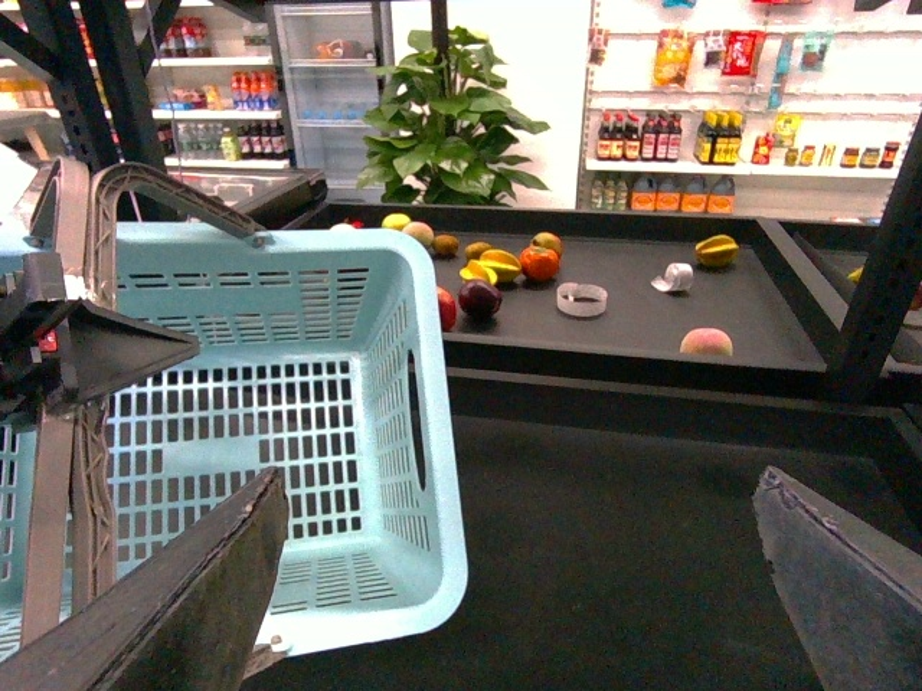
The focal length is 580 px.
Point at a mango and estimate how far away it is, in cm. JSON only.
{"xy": [502, 265], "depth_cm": 125.3}
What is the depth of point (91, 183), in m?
0.280
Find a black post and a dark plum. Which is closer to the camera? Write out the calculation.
Black post: at (879, 274), depth ≈ 68.4 cm
Dark plum: at (481, 300), depth ≈ 110.9 cm
Depths: 68.4 < 110.9
Answer: black post
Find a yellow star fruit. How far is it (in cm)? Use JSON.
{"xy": [715, 249], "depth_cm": 130.7}
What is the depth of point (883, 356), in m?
0.735
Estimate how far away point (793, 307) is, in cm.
111.1
